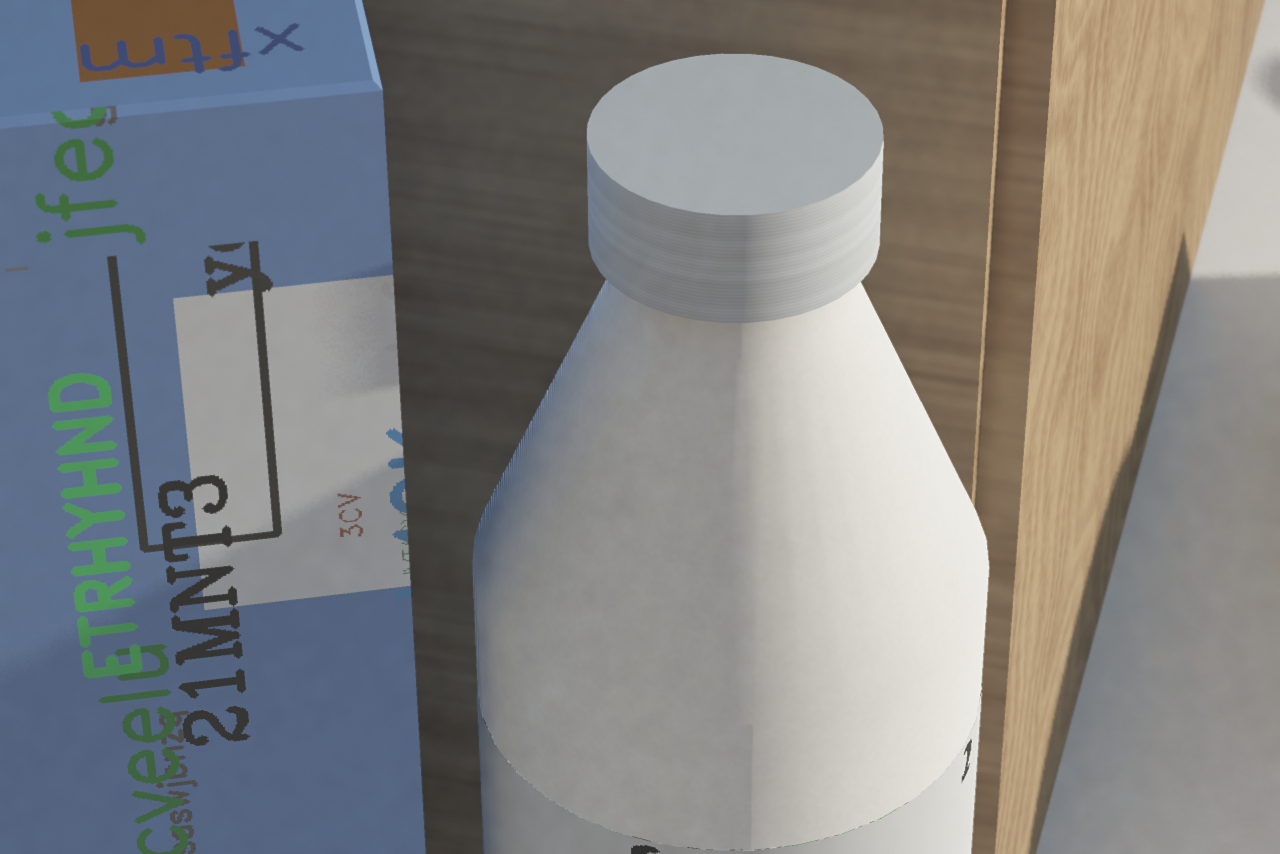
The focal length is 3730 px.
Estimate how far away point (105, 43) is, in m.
0.361
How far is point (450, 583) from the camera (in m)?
0.487
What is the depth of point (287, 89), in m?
0.354
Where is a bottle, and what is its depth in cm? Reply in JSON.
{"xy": [730, 510], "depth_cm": 38.2}
